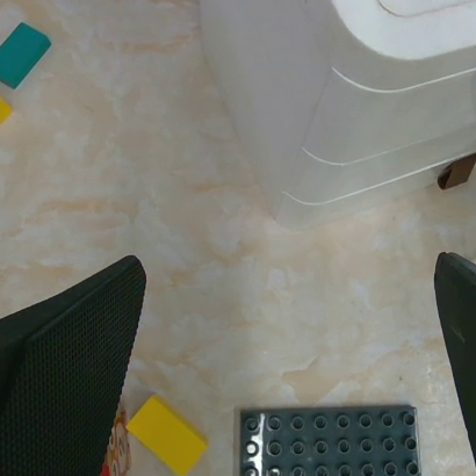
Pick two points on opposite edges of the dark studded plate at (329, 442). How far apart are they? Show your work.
Real size ≈ 12.8 cm
Edge pixels: (238, 441), (417, 441)
Size in pixels = 417 - 238 = 179 px
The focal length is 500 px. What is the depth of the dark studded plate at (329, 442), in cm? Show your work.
Depth = focal length * real size / size in pixels = 500 * 12.8 / 179 = 35.8 cm
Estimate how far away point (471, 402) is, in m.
0.12
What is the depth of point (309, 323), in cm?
37.9
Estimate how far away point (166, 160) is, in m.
0.40
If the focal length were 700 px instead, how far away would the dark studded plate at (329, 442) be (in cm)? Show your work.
Depth = focal length * real size / size in pixels = 700 * 12.8 / 179 = 50.1 cm
